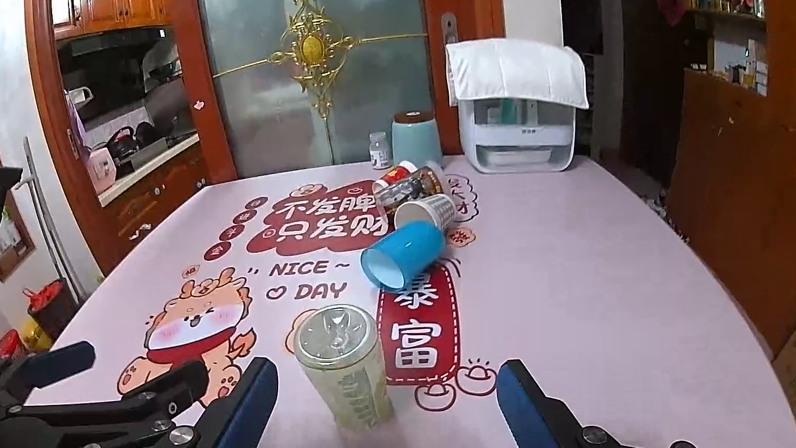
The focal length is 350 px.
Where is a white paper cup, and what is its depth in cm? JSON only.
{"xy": [439, 211], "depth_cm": 50.1}
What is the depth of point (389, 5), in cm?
68.4
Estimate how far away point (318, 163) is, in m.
0.967
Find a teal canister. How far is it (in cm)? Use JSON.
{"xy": [414, 139], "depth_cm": 71.0}
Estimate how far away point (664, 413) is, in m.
0.247
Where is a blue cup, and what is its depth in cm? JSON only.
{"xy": [414, 246], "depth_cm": 43.5}
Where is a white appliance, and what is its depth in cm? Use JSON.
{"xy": [518, 93], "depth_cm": 59.0}
